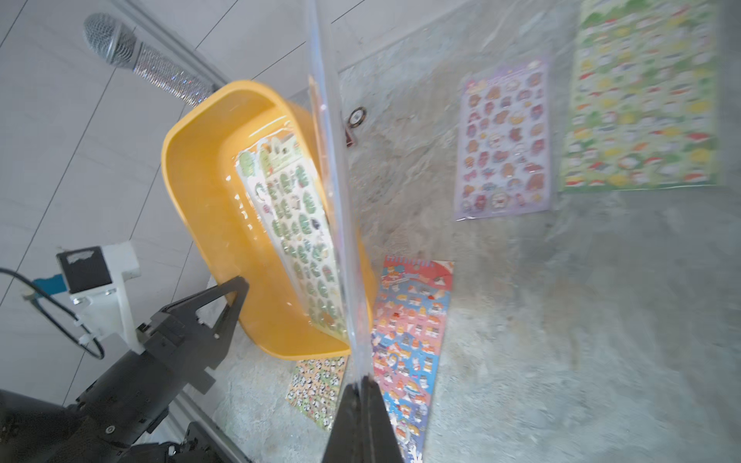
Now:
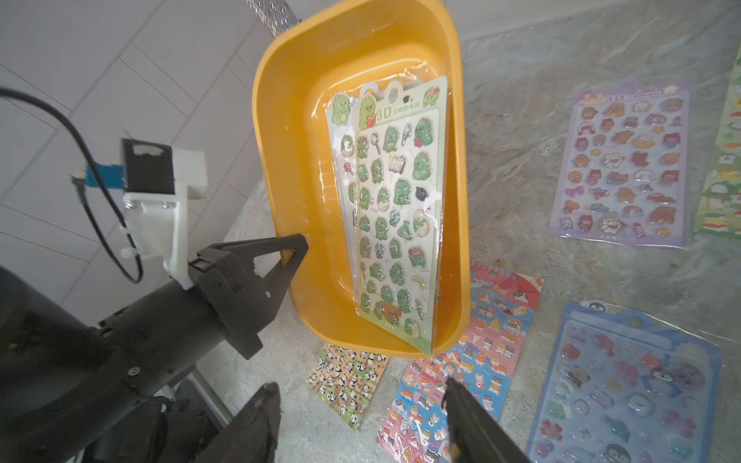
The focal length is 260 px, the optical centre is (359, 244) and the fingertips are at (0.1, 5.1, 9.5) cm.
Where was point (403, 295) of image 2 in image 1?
[330, 305]
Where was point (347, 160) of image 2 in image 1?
[265, 203]
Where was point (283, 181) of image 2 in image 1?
[212, 237]
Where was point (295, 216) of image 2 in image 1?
[229, 263]
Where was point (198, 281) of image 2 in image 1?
[145, 346]
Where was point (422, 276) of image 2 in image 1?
[335, 288]
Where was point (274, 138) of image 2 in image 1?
[194, 206]
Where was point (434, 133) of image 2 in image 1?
[308, 176]
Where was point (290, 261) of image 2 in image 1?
[234, 302]
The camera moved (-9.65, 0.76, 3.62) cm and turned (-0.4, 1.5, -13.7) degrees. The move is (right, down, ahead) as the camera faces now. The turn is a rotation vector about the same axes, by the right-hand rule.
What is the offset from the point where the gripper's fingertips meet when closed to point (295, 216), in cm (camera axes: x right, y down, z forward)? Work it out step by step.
Same point in image 1: (229, 263)
Lens distortion: small
With the camera's turn undone = (229, 263) rotated by (0.4, -1.5, 13.7) degrees = (220, 229)
Parallax in x = 220 - 295 = -75 px
Pixels from centre = 220 - 359 = -139 px
Depth = (focal length × move right - pixels from centre × move ahead) / parallax = (260 × (-9.65) - (-139) × 3.62) / (-75) = (-2509 - (-503.18)) / (-75) = -2005.82 / (-75) = 26.7 cm
Right of the camera ≈ -6.6 cm
Down from the camera ≈ -2.7 cm
Offset = (right, down, depth) - fingertips = (-6.6, -2.7, 26.7) - (0.1, 5.1, 9.5) = (-6.7, -7.8, 17.2) cm
Between the fingers? no
